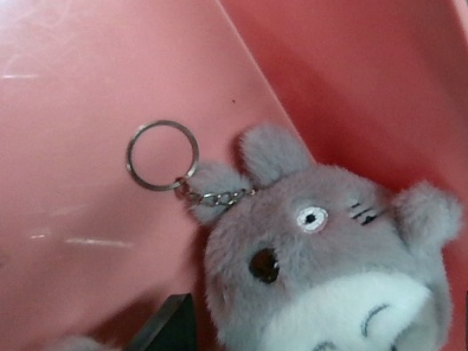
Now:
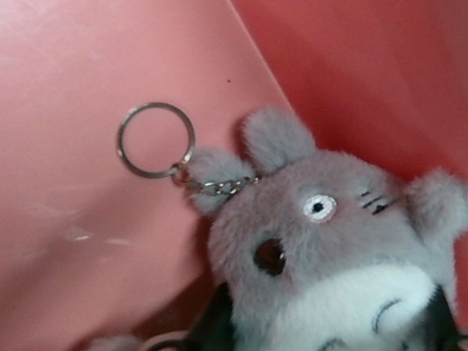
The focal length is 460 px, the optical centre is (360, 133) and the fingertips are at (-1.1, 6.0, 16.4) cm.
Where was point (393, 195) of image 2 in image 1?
[382, 206]
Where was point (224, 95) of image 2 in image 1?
[224, 112]
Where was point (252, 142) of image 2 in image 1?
[249, 157]
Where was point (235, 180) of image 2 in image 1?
[232, 192]
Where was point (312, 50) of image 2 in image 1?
[307, 67]
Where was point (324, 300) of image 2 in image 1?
[315, 305]
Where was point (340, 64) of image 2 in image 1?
[333, 83]
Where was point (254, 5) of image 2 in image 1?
[252, 24]
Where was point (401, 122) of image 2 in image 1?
[389, 138]
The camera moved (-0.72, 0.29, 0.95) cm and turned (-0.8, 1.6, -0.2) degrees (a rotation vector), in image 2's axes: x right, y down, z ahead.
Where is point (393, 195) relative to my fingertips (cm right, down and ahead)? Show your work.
Same point in image 1: (382, 206)
Lens distortion: small
With the camera's turn undone = (382, 206) rotated by (0.8, -1.6, 0.2) degrees = (369, 199)
Parallax in x = 369 - 393 = -24 px
Pixels from centre = 369 - 360 = 9 px
Depth = (focal length · move right - pixels from centre · move ahead) / parallax = (460 · (-0.72) - 9 · 0.95) / (-24) = (-331.2 - 8.55) / (-24) = -339.75 / (-24) = 14.2 cm
Right of the camera = (x - centre x) · depth / focal length = (393 - 360) · 14.2 / 460 = 1.0 cm
Down from the camera = (y - centre y) · depth / focal length = (195 - 133) · 14.2 / 460 = 1.9 cm
From the fingertips = (right, down, depth) - fingertips = (1.0, 1.9, 14.2) - (-1.1, 6.0, 16.4) = (2.1, -4.1, -2.2) cm
Would closing now pinch that exact spot? no
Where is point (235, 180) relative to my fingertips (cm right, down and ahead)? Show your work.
Same point in image 1: (232, 192)
Lens distortion: small, but the parallax is too slight for a reliable depth
Estimated depth ≈ 15.5 cm
Right of the camera = (x - centre x) · depth / focal length = (235 - 360) · 15.5 / 460 = -4.2 cm
Down from the camera = (y - centre y) · depth / focal length = (180 - 133) · 15.5 / 460 = 1.6 cm
From the fingertips = (right, down, depth) - fingertips = (-4.2, 1.6, 15.5) - (-1.1, 6.0, 16.4) = (-3.1, -4.4, -0.9) cm
Would closing now pinch that exact spot? no
